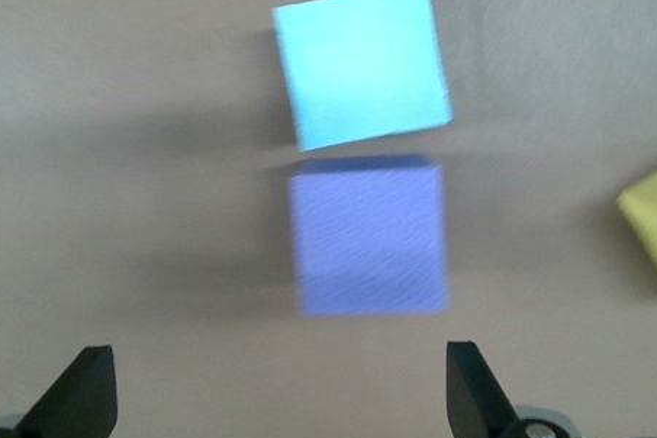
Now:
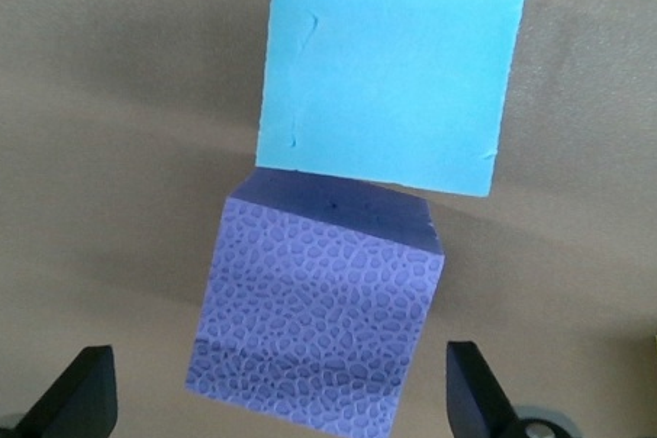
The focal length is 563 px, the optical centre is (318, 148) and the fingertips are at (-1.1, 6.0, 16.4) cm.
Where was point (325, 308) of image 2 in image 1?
[374, 227]
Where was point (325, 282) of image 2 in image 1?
[369, 210]
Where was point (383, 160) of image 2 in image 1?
[379, 120]
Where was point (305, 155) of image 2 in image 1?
[333, 132]
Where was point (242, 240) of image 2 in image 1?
[310, 200]
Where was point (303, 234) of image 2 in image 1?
[346, 184]
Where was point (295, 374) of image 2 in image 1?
[369, 279]
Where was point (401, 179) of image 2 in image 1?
[393, 128]
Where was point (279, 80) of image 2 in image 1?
[304, 93]
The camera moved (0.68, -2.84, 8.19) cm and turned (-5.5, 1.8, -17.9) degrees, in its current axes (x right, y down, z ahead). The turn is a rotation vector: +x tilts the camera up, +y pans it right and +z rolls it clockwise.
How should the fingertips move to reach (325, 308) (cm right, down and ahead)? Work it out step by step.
Match in image 1: (374, 227)
Lens distortion: small
Corrected for the turn = (374, 227) rotated by (5.5, -1.8, 17.9) degrees = (338, 184)
Parallax in y = 184 - 308 = -124 px
Pixels from centre = 184 - 148 = 36 px
Depth = (focal length * move down - pixels from centre * move ahead) / parallax = (563 * (-2.84) - 36 * 8.19) / (-124) = (-1598.92 - 294.84) / (-124) = -1893.76 / (-124) = 15.3 cm
Right of the camera = (x - centre x) * depth / focal length = (325 - 318) * 15.3 / 563 = 0.2 cm
Down from the camera = (y - centre y) * depth / focal length = (308 - 148) * 15.3 / 563 = 4.3 cm
From the fingertips = (right, down, depth) - fingertips = (0.2, 4.3, 15.3) - (-1.1, 6.0, 16.4) = (1.3, -1.7, -1.1) cm
Between the fingers? maybe
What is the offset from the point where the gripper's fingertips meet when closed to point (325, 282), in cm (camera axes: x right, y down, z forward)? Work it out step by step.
Match in image 1: (369, 210)
Lens distortion: small
Corrected for the turn = (369, 210) rotated by (5.5, -1.8, 17.9) degrees = (338, 166)
Parallax in y = 166 - 282 = -116 px
Pixels from centre = 166 - 148 = 18 px
Depth = (focal length * move down - pixels from centre * move ahead) / parallax = (563 * (-2.84) - 18 * 8.19) / (-116) = (-1598.92 - 147.42) / (-116) = -1746.34 / (-116) = 15.1 cm
Right of the camera = (x - centre x) * depth / focal length = (325 - 318) * 15.1 / 563 = 0.2 cm
Down from the camera = (y - centre y) * depth / focal length = (282 - 148) * 15.1 / 563 = 3.6 cm
From the fingertips = (right, down, depth) - fingertips = (0.2, 3.6, 15.1) - (-1.1, 6.0, 16.4) = (1.3, -2.4, -1.3) cm
Between the fingers? no
